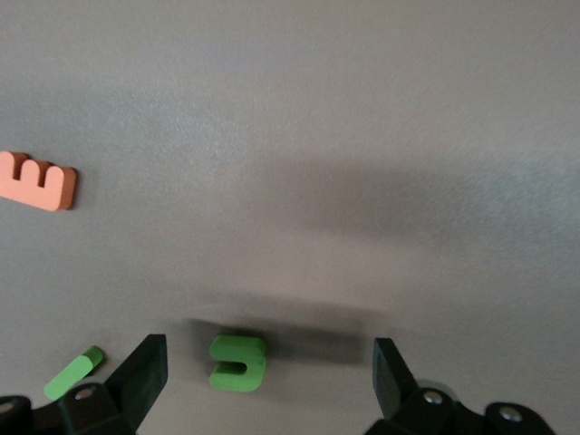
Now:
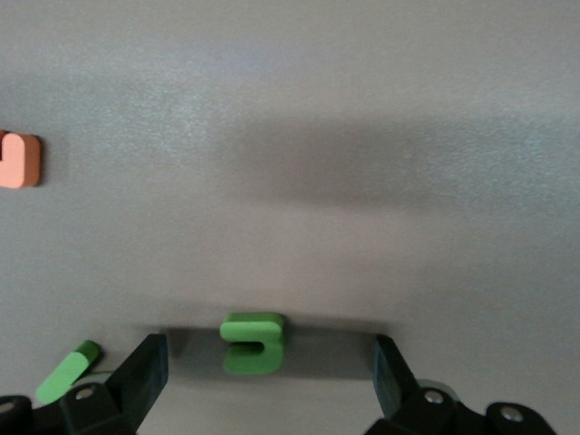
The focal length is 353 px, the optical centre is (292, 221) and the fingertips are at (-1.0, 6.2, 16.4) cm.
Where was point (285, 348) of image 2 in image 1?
[266, 370]
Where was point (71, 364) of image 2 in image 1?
[77, 366]
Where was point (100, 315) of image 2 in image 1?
[108, 325]
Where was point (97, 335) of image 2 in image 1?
[103, 342]
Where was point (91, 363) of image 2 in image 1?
[94, 367]
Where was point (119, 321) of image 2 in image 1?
[124, 330]
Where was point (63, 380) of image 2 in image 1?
[69, 379]
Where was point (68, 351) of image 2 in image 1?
[76, 354]
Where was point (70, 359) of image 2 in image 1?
[77, 361]
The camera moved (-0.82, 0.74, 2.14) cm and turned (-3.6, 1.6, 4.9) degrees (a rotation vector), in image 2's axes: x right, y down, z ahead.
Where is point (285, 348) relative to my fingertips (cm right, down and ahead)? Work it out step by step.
In image 1: (266, 370)
Lens distortion: small
With the camera's turn undone = (266, 370) rotated by (3.6, -1.6, -4.9) degrees = (268, 347)
Parallax in x = 268 - 285 = -17 px
Pixels from centre = 268 - 292 = -24 px
Depth = (focal length * move right - pixels from centre * move ahead) / parallax = (353 * (-0.82) - (-24) * 2.14) / (-17) = (-289.46 - (-51.36)) / (-17) = -238.1 / (-17) = 14.0 cm
Right of the camera = (x - centre x) * depth / focal length = (285 - 292) * 14.0 / 353 = -0.3 cm
Down from the camera = (y - centre y) * depth / focal length = (348 - 221) * 14.0 / 353 = 5.0 cm
From the fingertips = (right, down, depth) - fingertips = (-0.3, 5.0, 14.0) - (-1.0, 6.2, 16.4) = (0.7, -1.2, -2.4) cm
Between the fingers? maybe
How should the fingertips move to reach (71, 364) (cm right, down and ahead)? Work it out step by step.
In image 1: (77, 366)
Lens distortion: small, but there's too little parallax to triangulate reliably
Estimated depth ≈ 14.5 cm
Right of the camera ≈ -9.2 cm
Down from the camera ≈ 6.0 cm
From the fingertips = (right, down, depth) - fingertips = (-9.2, 6.0, 14.5) - (-1.0, 6.2, 16.4) = (-8.2, -0.2, -1.9) cm
Between the fingers? no
